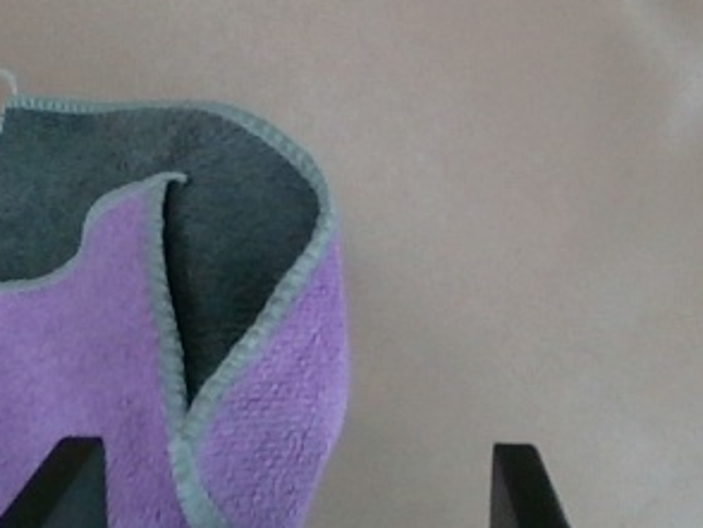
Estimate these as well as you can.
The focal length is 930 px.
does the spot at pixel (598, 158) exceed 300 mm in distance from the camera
Yep
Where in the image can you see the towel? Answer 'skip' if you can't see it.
(87, 371)
